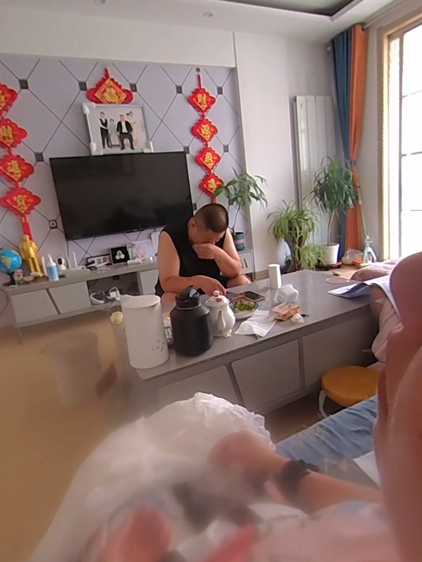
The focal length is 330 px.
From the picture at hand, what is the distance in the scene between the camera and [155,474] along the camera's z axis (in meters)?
0.63

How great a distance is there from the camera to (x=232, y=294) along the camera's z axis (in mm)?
1829

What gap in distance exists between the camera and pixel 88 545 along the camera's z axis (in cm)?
56.2

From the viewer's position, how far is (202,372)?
1.23 meters

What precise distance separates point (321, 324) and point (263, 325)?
0.853 ft

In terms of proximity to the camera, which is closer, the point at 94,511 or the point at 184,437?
the point at 94,511

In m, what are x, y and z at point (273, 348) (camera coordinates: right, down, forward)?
(0.260, 0.276, 1.387)

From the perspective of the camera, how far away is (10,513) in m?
1.36

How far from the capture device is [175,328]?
1235mm

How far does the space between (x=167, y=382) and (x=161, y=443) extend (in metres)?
0.49

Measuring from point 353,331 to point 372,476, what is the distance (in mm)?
872

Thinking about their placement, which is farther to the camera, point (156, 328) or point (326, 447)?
point (156, 328)

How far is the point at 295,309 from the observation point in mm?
1445

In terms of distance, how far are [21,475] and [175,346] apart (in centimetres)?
92.1

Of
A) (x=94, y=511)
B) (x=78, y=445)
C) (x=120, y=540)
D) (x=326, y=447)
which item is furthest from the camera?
(x=78, y=445)

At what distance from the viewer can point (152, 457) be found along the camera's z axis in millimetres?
666

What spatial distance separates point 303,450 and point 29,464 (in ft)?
4.28

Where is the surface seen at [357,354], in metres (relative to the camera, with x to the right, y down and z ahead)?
(0.675, 0.338, 1.537)

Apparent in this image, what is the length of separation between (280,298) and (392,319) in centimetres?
48.1

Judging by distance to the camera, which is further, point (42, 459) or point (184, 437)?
point (42, 459)

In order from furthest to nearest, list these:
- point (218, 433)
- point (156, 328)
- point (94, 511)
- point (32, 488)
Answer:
point (32, 488) → point (156, 328) → point (218, 433) → point (94, 511)

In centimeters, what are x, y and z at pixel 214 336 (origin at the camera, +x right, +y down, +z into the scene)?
(1.7, 22.1, 134.4)

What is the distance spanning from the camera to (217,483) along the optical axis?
0.61 metres
